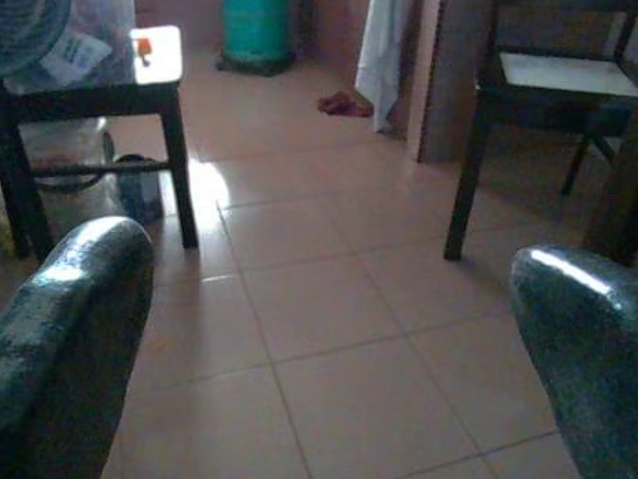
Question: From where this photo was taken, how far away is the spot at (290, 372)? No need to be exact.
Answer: 40 in

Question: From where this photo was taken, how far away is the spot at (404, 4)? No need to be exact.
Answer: 61 in

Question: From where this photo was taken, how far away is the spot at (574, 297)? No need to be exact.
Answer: 3 in

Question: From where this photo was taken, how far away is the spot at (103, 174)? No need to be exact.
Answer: 46 in

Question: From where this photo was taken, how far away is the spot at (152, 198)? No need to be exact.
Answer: 51 in

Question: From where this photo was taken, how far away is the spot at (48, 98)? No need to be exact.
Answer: 40 in

